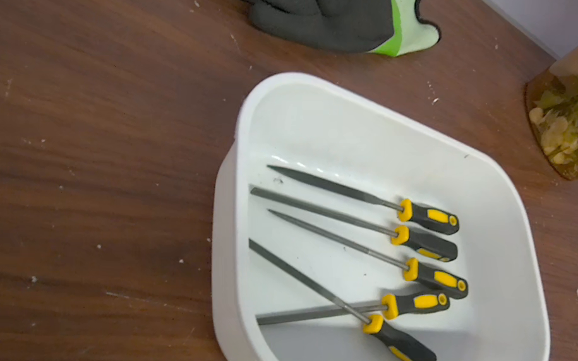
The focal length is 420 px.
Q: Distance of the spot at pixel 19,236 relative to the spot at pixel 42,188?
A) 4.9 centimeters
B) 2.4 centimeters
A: B
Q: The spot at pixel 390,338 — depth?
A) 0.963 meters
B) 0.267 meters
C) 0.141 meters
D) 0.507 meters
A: B
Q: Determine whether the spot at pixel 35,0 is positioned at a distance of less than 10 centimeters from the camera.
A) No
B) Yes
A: A
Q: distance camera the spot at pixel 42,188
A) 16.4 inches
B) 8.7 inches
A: B
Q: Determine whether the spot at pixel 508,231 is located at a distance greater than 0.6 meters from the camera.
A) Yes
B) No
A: B
